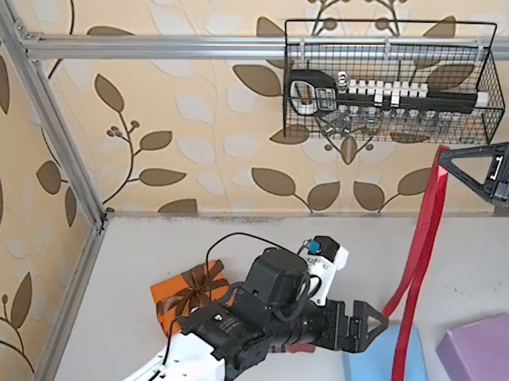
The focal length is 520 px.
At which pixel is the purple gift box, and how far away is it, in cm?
(490, 361), 90.2 cm
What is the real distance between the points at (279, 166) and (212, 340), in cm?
67.0
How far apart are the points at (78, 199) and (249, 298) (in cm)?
77.9
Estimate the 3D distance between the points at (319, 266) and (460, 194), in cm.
63.0
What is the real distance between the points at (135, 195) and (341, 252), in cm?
69.3
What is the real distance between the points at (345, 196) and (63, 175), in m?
0.62
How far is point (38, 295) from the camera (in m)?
1.02
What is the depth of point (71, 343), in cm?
102.2
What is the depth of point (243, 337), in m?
0.56
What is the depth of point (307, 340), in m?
0.67
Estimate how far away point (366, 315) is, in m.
0.68
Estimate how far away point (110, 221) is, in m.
1.24
